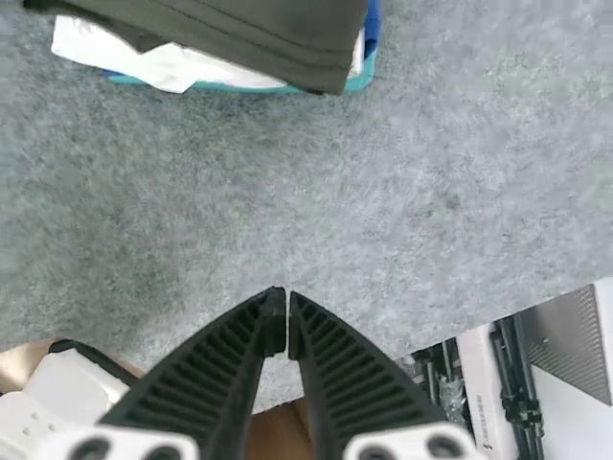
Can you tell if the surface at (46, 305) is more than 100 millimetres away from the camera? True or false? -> true
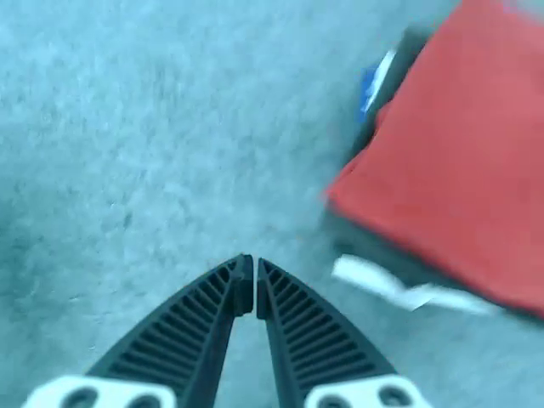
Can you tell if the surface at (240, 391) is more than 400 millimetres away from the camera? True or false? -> false
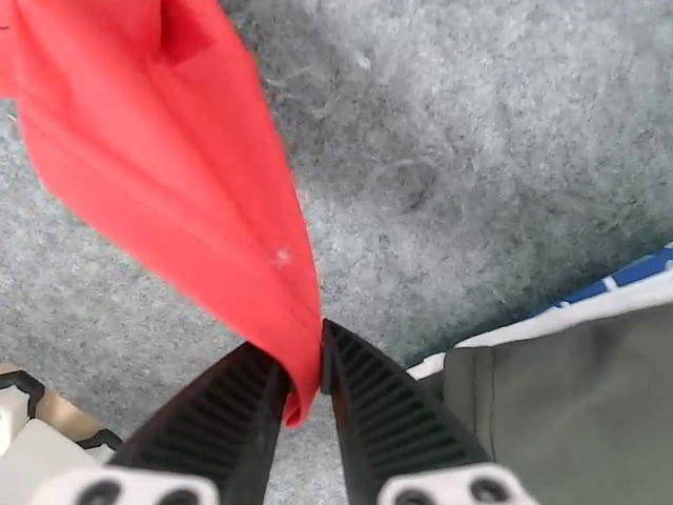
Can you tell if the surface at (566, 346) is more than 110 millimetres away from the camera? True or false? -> true
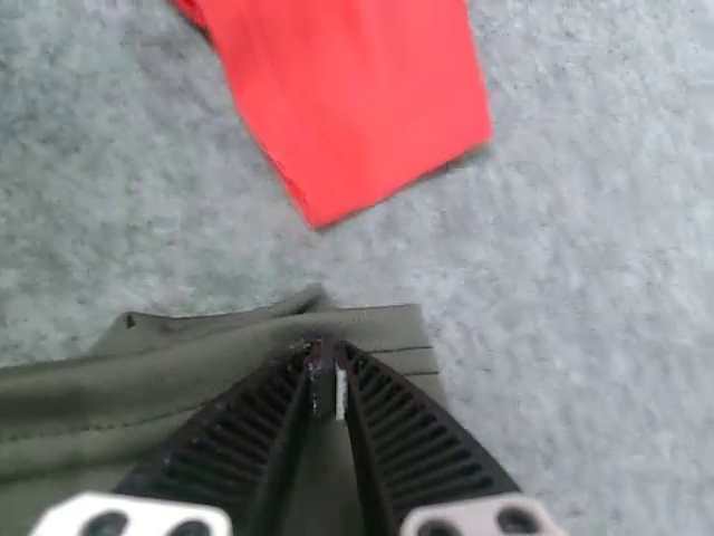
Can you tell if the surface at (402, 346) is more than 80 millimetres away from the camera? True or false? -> true
